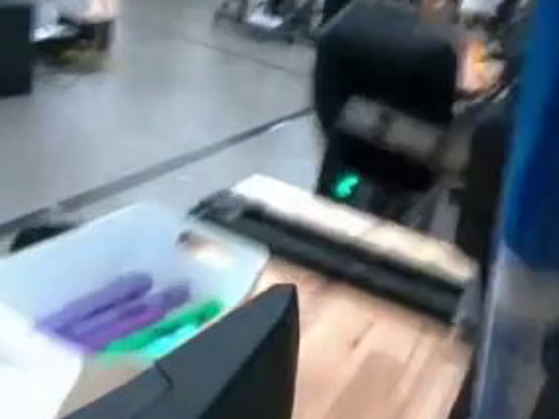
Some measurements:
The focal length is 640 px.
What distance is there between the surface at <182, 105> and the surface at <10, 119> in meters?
0.95
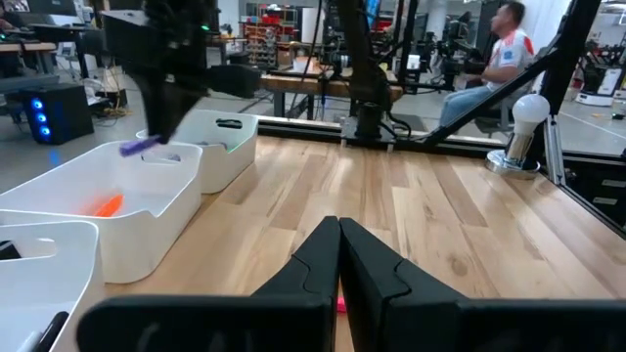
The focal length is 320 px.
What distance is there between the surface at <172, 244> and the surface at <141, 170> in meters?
0.15
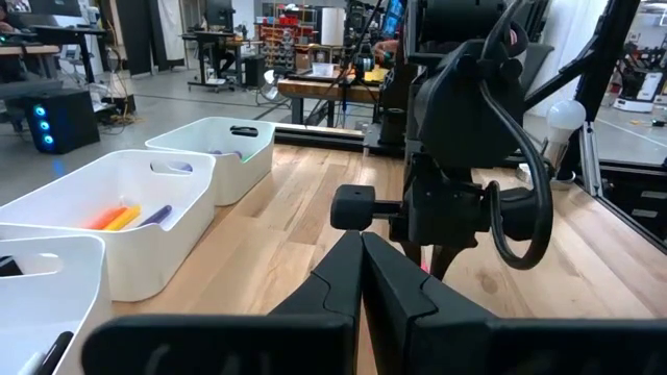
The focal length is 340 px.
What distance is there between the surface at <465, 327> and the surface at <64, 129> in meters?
3.56
